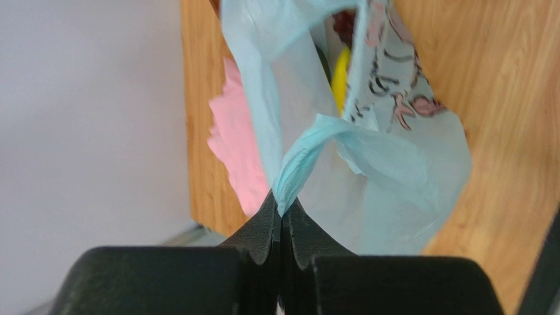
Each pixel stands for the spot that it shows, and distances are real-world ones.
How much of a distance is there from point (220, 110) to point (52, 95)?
11.21 inches

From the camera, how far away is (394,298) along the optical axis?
0.101 feet

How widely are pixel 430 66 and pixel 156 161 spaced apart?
58.6 centimetres

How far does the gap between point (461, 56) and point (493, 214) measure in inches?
8.45

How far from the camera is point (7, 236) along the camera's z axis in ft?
1.58

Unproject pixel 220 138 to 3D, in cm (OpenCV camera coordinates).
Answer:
(-12.9, -4.2, 63.0)

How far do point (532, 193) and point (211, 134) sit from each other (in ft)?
1.95

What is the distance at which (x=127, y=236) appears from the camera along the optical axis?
2.153ft

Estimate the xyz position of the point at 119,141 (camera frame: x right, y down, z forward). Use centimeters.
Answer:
(-33.1, -3.2, 59.6)

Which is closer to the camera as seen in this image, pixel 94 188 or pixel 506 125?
pixel 506 125

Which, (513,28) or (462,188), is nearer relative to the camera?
(513,28)

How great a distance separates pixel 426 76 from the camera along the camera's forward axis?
1.283 ft

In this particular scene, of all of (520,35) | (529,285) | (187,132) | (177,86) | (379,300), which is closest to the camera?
(379,300)

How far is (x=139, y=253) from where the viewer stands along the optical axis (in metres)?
0.04

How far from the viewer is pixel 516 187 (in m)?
0.36

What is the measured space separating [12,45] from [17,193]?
236mm

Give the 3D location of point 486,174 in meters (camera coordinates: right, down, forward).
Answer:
(0.275, 0.022, 0.375)

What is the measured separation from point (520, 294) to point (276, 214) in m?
0.46

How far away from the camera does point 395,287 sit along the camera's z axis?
3.2 centimetres

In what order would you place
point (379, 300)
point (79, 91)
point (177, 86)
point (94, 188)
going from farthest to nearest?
point (177, 86) > point (94, 188) > point (79, 91) > point (379, 300)

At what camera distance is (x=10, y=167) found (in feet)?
1.53

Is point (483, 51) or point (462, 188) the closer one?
point (483, 51)

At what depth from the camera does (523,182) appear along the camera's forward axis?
0.35 meters
